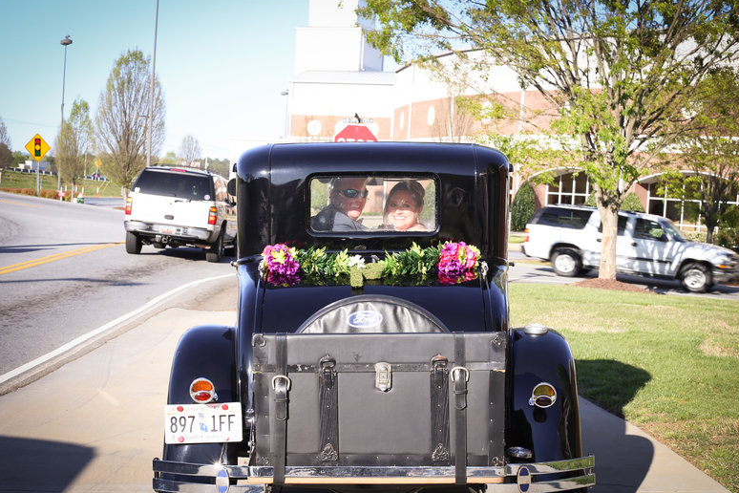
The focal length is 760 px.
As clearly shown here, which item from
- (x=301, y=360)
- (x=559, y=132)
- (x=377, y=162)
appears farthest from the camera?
(x=559, y=132)

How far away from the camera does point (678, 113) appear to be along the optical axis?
1653 centimetres

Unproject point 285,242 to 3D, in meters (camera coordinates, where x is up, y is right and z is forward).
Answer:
(0.03, -0.52, 4.71)

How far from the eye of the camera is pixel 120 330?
9.88 metres

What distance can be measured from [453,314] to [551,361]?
0.62 meters

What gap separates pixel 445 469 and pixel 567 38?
49.0 feet

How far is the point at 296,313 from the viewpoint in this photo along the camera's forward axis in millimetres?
3920

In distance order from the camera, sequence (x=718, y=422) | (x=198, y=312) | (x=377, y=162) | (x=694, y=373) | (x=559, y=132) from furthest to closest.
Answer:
(x=559, y=132), (x=198, y=312), (x=694, y=373), (x=718, y=422), (x=377, y=162)

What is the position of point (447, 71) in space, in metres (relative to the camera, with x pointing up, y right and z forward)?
(4.40, 1.96, 19.11)

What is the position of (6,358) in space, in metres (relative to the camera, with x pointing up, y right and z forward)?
(-1.18, -3.83, 8.05)

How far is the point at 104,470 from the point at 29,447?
2.47ft

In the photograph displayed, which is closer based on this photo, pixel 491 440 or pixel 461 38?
pixel 491 440

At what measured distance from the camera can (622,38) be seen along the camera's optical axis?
15291 millimetres

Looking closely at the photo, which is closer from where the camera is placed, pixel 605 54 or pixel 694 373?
pixel 694 373

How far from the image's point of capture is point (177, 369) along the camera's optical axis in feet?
13.2

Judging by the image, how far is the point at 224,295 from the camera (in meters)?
13.6

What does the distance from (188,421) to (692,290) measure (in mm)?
18246

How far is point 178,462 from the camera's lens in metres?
3.51

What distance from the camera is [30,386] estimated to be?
277 inches

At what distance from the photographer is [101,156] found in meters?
47.7

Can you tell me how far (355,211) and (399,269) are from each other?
0.66 metres

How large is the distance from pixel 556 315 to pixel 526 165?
5336mm

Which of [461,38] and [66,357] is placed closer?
[66,357]
